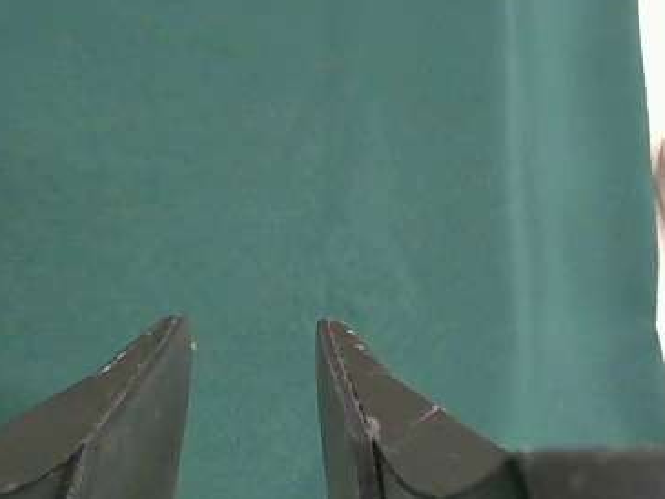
Q: Work out how far pixel [261, 77] is from the camera's viewpoint.
A: 25.6cm
Q: Is the distance from the camera to pixel [137, 172] greater than the distance to pixel [629, 299]?
A: no
Q: I want to know how far pixel [423, 241] is from the camera.
A: 29.4cm
